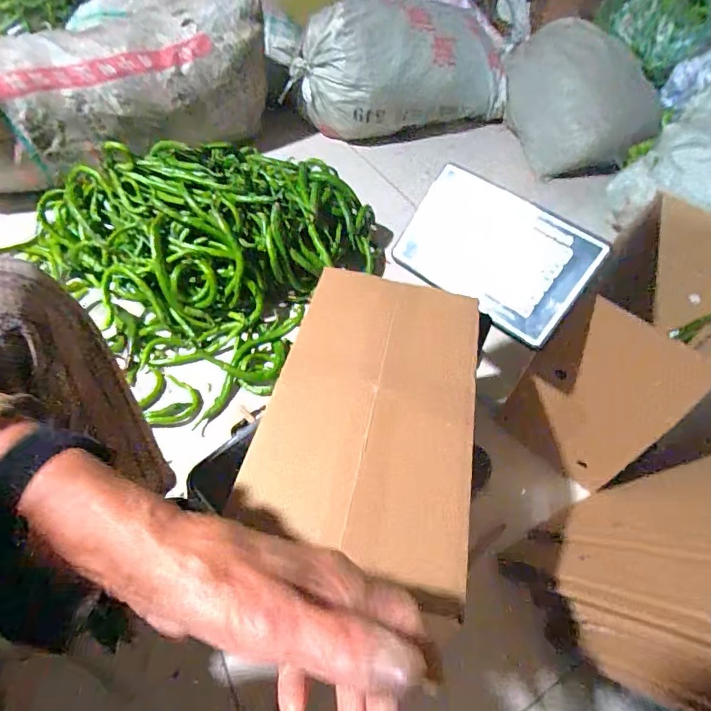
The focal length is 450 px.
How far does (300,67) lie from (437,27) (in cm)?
51.5

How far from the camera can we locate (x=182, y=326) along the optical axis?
871 millimetres

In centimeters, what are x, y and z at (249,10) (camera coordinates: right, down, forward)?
(-27.2, -89.0, 116.3)

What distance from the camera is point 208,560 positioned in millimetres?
195

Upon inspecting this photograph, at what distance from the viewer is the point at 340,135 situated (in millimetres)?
1466

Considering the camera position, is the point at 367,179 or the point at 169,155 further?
the point at 367,179

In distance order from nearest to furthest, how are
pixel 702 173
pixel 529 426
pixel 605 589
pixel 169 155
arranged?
pixel 605 589 → pixel 529 426 → pixel 169 155 → pixel 702 173

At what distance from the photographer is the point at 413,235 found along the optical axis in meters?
0.64

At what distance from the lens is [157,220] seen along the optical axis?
85.3 cm

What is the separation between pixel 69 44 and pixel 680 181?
1.50 meters

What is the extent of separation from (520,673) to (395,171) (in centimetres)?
135.4

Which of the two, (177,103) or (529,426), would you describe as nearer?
(529,426)

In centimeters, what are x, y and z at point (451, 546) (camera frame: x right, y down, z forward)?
(7.7, 15.2, 36.3)

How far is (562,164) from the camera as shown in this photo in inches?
57.98

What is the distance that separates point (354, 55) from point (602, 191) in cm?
80.5

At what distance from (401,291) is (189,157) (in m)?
0.68

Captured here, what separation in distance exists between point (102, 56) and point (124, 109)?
121 millimetres

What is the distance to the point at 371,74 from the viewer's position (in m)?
1.33

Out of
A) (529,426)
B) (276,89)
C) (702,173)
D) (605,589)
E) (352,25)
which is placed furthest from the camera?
(276,89)

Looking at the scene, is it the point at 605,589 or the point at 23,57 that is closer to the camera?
the point at 605,589

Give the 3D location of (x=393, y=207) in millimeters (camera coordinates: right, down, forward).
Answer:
(130, -500, 1521)

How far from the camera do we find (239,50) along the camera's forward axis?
3.922 ft

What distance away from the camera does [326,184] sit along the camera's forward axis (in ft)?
3.33
